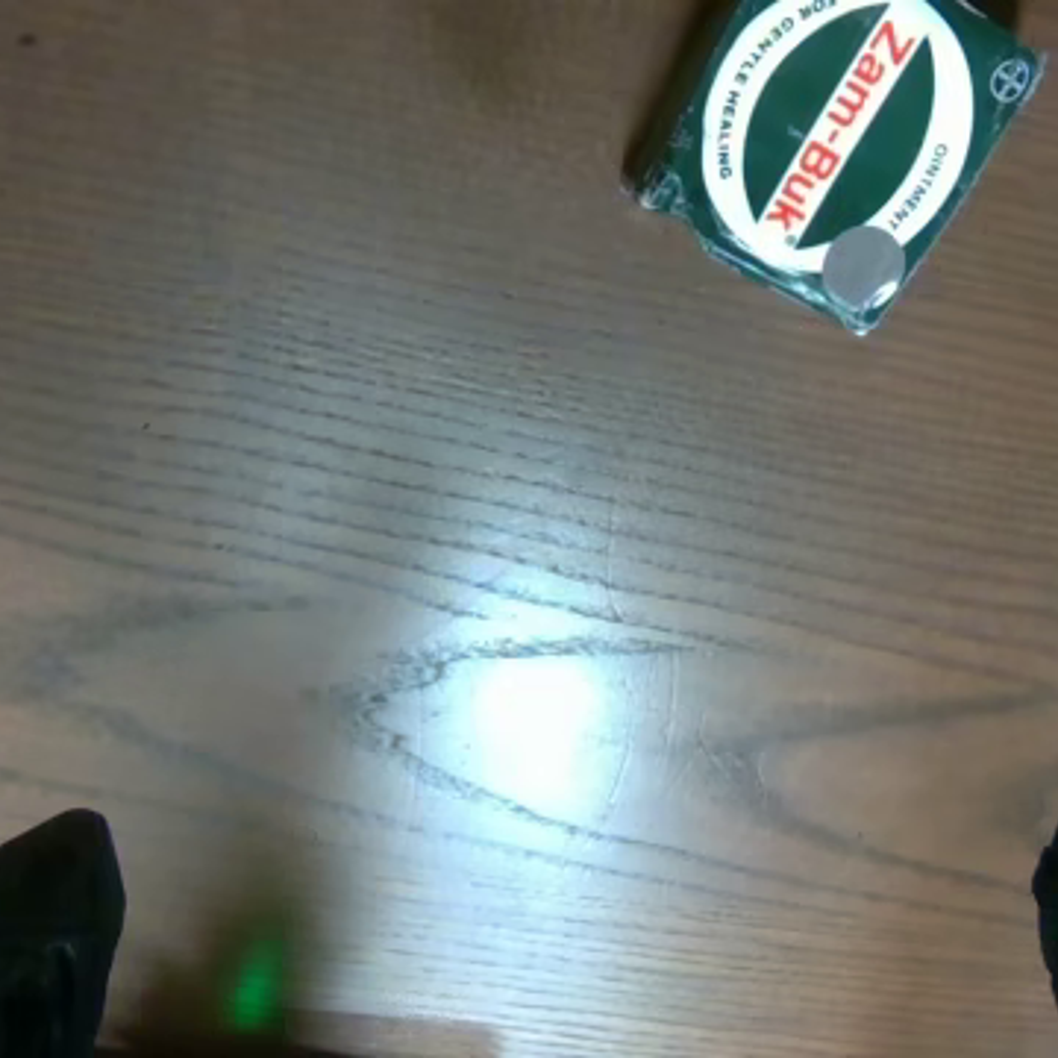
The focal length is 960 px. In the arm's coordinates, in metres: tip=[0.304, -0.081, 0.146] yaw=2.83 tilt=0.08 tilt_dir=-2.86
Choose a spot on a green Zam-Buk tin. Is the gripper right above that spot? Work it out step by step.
Green Zam-Buk tin: at (815, 151)
Where the gripper would land: (530, 411)
Offset right in the picture ≈ 0.058 m
Offset up in the picture ≈ 0.063 m
Picture right, in the arm's axes = (cos(yaw), sin(yaw)) = (cos(2.83), sin(2.83)) = (-0.952, 0.307)
Picture up, in the arm's axes = (-sin(yaw), cos(yaw)) = (-0.307, -0.952)
Move = offset right * picture right + offset up * picture up = 0.058 * (-0.952, 0.307) + 0.063 * (-0.307, -0.952) = (-0.075, -0.042) m
Target = tip + move = (0.304, -0.081) + (-0.075, -0.042) = (0.229, -0.123) m
Distance to move = sqrt((-0.075)^2 + (-0.042)^2) = 0.086 m
Lined up (within 0.02 m)? 0.086 >= 0.02, so no
